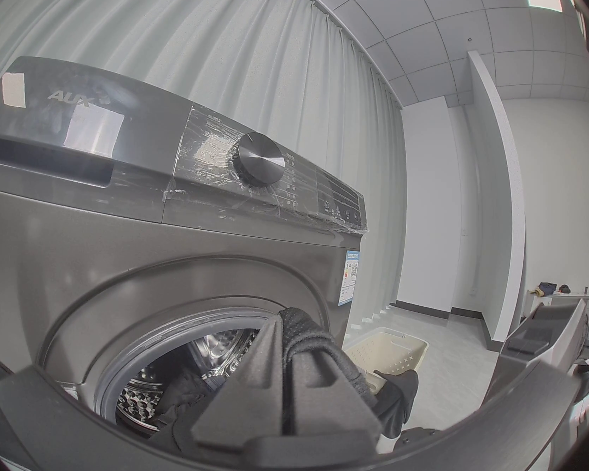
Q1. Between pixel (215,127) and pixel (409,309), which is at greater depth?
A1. pixel (409,309)

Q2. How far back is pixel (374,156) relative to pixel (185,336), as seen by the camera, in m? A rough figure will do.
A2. 1.4 metres

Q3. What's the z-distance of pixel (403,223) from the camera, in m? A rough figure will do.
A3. 2.1 metres

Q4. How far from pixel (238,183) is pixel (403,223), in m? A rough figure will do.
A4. 2.5 metres

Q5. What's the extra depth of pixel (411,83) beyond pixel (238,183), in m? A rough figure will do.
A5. 1.6 metres

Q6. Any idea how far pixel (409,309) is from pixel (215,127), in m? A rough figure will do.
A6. 2.6 metres

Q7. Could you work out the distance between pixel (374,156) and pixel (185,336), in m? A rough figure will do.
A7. 1.8 metres

